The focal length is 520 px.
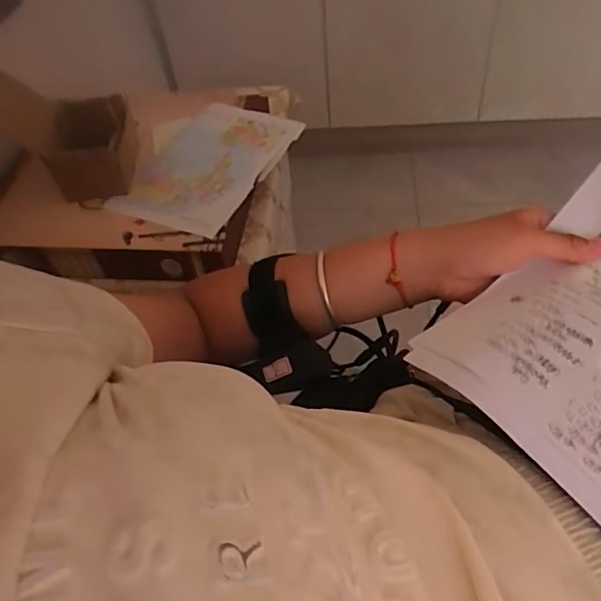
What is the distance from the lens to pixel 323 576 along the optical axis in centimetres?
15.4

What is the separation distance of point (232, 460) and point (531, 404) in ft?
0.60

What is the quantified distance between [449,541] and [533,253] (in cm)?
21.3

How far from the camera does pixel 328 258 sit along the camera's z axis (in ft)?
1.30

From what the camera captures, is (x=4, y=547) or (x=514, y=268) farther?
(x=514, y=268)

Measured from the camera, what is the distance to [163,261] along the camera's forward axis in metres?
0.63

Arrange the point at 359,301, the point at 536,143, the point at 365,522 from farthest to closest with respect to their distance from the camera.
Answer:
the point at 536,143 > the point at 359,301 > the point at 365,522

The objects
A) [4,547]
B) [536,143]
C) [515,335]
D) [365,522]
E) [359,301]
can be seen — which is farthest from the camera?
[536,143]

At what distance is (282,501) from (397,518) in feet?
0.20

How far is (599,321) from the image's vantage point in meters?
0.31

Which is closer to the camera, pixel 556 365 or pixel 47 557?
pixel 47 557

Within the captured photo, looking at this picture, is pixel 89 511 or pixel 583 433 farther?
pixel 583 433

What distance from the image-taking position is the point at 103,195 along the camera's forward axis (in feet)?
2.23

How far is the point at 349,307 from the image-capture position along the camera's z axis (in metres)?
0.40

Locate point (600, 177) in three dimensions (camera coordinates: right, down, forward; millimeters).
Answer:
(208, -86, 362)

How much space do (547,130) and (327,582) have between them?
154.2cm

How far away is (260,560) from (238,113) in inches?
28.33

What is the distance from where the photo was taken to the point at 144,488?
0.486 feet

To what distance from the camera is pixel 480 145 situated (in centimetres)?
142.5

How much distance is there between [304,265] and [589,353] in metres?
0.20

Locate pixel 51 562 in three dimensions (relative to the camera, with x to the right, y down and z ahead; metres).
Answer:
(-0.064, 0.068, 0.135)

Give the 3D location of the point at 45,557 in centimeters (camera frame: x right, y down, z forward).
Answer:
(-6.6, 6.6, 13.6)

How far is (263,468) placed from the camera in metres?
0.17
